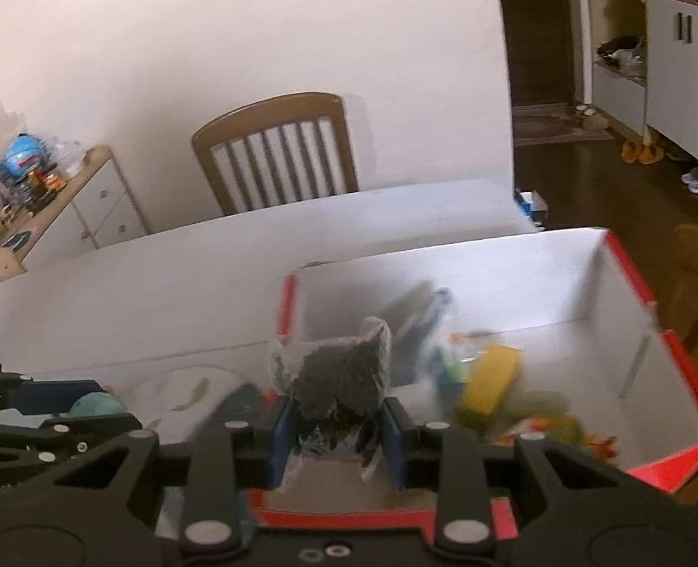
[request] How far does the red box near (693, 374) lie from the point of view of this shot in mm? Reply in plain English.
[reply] The red box near (693, 374) has a depth from the camera of 209 millimetres.
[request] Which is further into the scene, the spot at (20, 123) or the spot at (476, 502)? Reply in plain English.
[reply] Of the spot at (20, 123) and the spot at (476, 502), the one with the larger depth is the spot at (20, 123).
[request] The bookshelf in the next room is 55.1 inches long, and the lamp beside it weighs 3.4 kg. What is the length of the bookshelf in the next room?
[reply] The bookshelf is 55.1 inches long.
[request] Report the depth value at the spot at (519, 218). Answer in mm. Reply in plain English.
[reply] The z-distance from the camera to the spot at (519, 218) is 546 millimetres.
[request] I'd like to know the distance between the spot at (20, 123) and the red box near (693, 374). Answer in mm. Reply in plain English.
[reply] The distance of the spot at (20, 123) from the red box near (693, 374) is about 1740 millimetres.
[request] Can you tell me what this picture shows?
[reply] A robot gripper holds a clear plastic bag of something dark near an open white box with red edges on a table, with a wooden chair and a pale wall behind.
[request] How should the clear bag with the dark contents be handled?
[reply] Hold it gently but securely so the thin plastic doesn't tear and spill what's inside.
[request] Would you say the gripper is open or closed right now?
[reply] It is partly closed, with its fingers gripping a bag between them.
